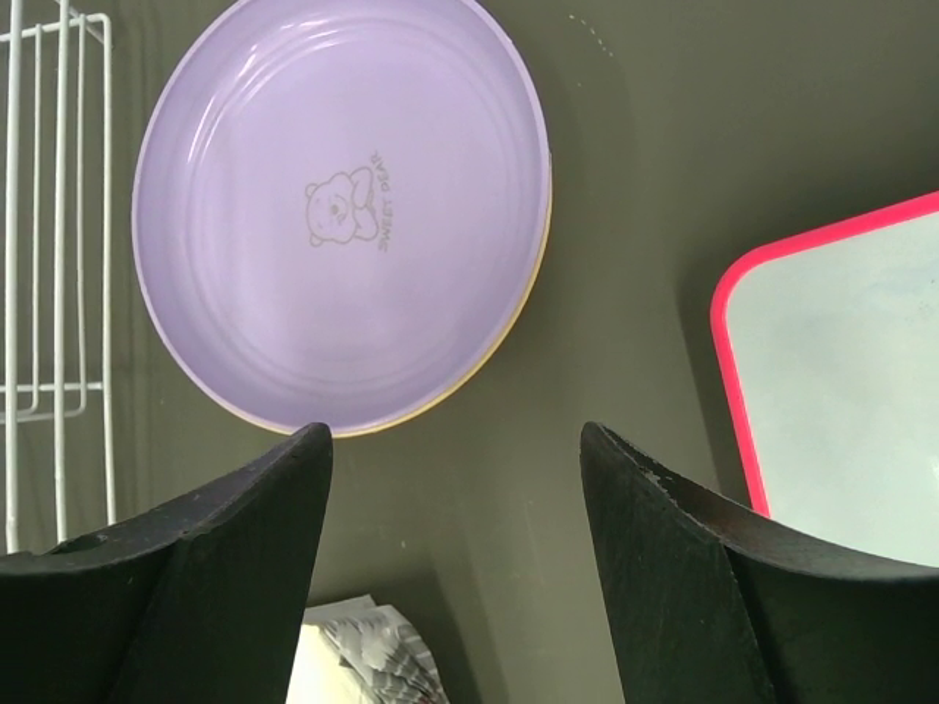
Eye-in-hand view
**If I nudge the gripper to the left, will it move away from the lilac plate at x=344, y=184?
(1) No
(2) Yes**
1

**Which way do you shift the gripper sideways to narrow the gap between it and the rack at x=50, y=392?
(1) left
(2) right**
1

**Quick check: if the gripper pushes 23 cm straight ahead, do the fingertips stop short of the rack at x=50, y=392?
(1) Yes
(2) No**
2

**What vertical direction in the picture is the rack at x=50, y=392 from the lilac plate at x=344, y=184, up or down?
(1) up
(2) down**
2

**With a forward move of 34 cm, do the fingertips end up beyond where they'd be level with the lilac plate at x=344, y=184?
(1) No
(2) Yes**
2

